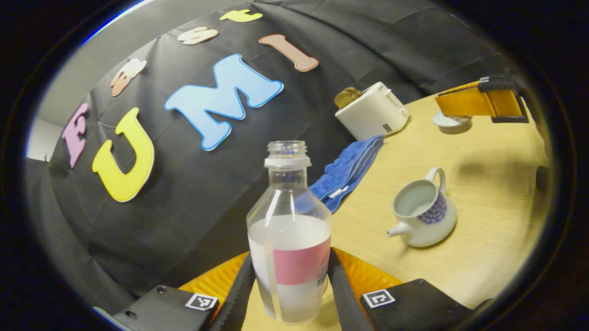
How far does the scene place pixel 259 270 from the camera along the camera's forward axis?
0.100 meters

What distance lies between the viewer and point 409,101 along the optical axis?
57.7cm

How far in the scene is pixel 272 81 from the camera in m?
0.610

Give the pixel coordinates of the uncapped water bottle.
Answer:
(289,233)

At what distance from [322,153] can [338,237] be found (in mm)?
386

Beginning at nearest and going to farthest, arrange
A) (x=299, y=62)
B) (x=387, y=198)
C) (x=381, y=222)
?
(x=381, y=222), (x=387, y=198), (x=299, y=62)

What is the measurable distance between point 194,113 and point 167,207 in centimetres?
38.5

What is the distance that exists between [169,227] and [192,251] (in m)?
0.129

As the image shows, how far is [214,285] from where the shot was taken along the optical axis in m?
0.073

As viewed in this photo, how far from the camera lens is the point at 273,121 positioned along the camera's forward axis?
0.598 metres

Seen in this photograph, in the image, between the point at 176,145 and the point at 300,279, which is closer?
the point at 300,279

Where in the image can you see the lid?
[449,120]

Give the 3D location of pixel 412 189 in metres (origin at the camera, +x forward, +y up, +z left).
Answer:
(0.185, -0.031, -0.151)

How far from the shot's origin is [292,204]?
0.339ft

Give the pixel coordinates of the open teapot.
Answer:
[422, 208]

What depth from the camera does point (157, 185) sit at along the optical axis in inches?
18.55

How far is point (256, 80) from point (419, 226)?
27.22 inches

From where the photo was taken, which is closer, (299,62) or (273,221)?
(273,221)

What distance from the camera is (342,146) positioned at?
25.84 inches

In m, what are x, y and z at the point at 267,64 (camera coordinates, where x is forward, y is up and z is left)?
(0.615, 0.480, 0.107)
